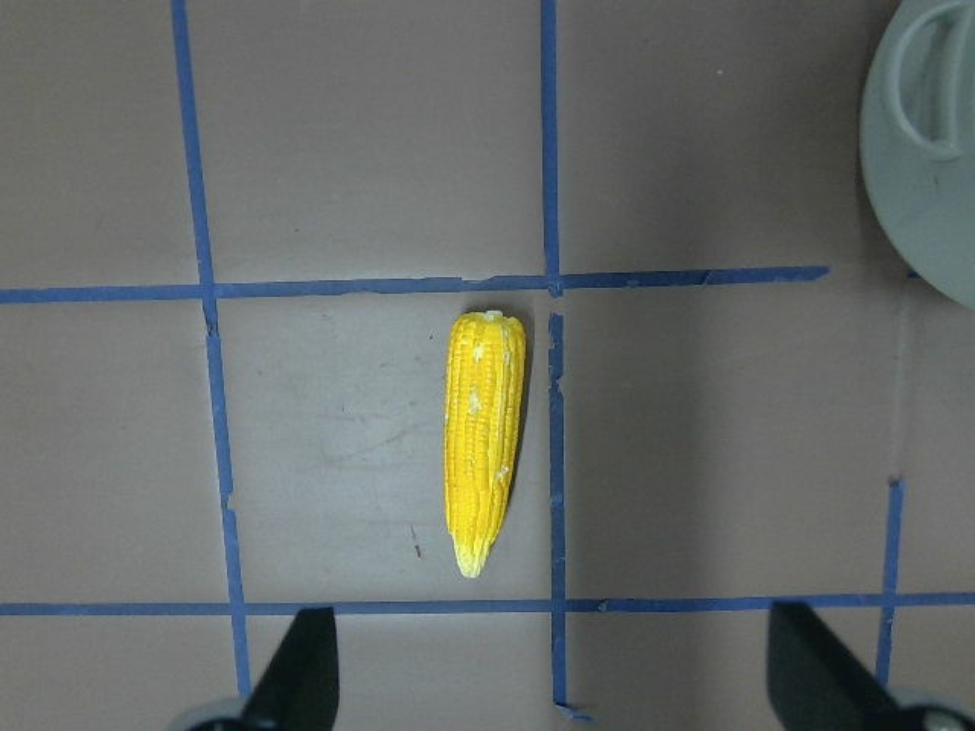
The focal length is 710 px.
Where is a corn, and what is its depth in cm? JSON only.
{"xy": [485, 351], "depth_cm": 43.8}
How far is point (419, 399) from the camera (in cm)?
49.4
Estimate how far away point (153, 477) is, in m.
0.509
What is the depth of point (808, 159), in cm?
45.8
